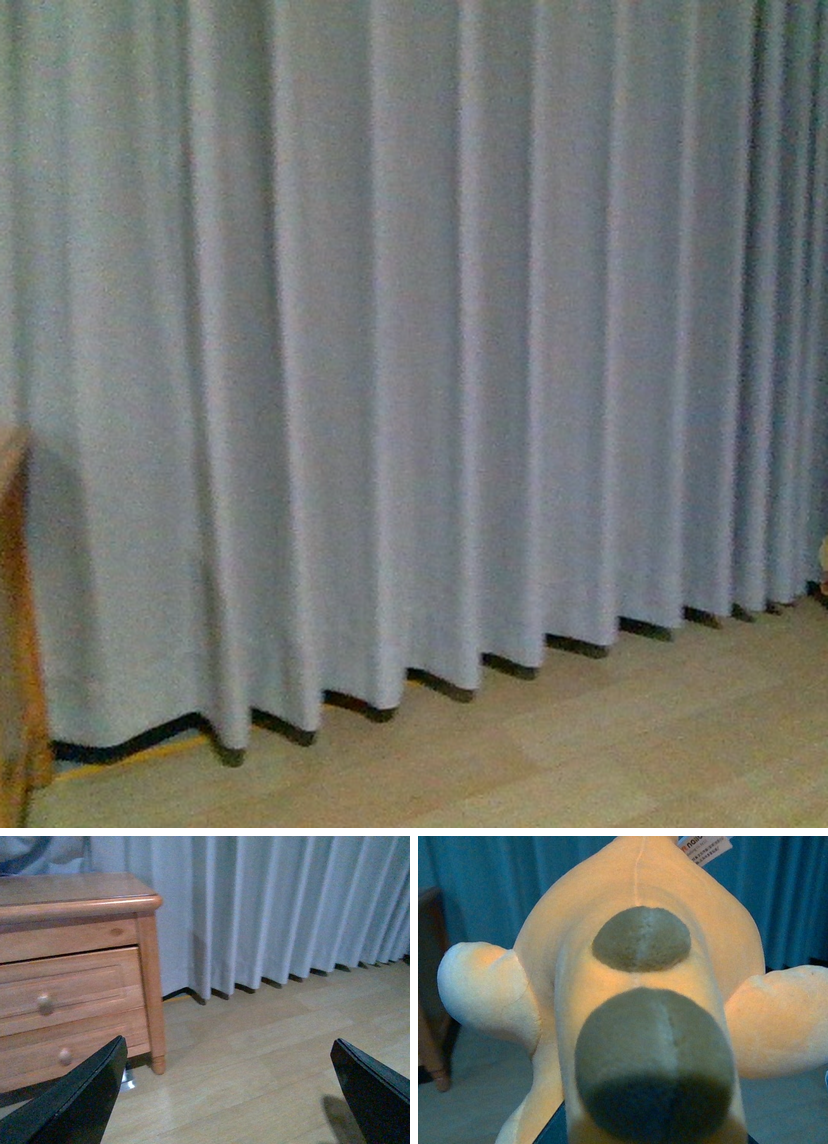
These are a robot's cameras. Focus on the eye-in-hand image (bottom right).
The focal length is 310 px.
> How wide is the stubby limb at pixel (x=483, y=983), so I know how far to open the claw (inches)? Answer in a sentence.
I'd say 1.5in.
